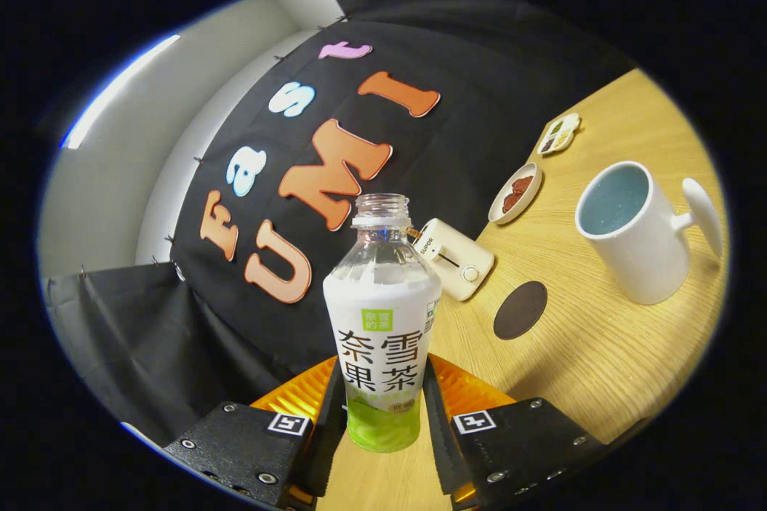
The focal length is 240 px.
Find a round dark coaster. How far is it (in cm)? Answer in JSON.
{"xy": [520, 310], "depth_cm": 22.9}
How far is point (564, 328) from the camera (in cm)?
14.8
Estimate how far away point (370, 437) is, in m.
0.113
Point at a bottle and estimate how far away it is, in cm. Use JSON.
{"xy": [382, 286], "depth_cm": 9.1}
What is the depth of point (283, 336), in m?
0.874
